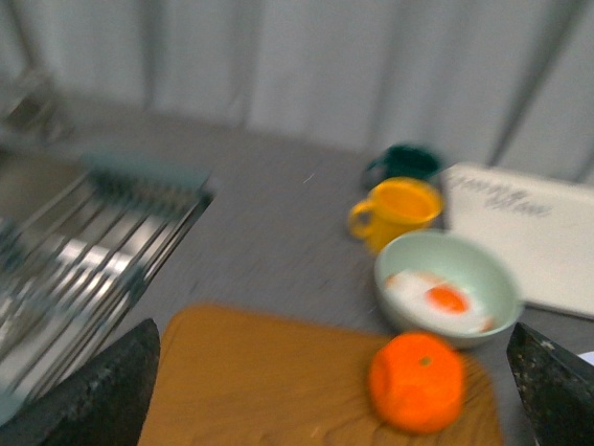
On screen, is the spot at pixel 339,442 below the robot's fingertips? yes
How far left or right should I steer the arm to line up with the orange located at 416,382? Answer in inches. 3.2 inches to the right
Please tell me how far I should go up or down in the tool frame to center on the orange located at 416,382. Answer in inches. 6.4 inches down
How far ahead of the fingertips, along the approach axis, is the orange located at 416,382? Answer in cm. 13.7 centimeters
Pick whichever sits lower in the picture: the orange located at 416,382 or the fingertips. the orange located at 416,382
